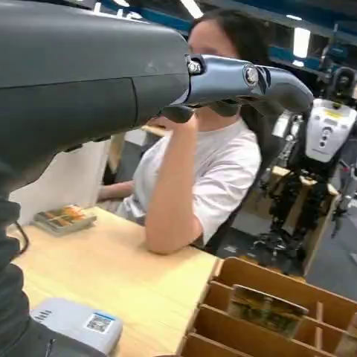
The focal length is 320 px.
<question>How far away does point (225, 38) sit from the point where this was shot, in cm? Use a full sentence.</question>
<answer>The z-distance from the camera to point (225, 38) is 57.5cm.</answer>
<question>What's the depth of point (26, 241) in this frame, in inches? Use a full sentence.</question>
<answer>The depth of point (26, 241) is 18.7in.</answer>
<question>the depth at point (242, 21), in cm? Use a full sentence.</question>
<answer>The camera sees point (242, 21) at a depth of 57.3cm.</answer>
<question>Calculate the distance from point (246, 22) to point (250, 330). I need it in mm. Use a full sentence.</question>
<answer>A string stretched from point (246, 22) to point (250, 330) would measure 533mm.</answer>
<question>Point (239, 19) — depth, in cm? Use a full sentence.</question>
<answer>Seen from the camera, point (239, 19) lies at a depth of 57.3cm.</answer>
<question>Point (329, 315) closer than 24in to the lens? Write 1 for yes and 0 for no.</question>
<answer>1</answer>
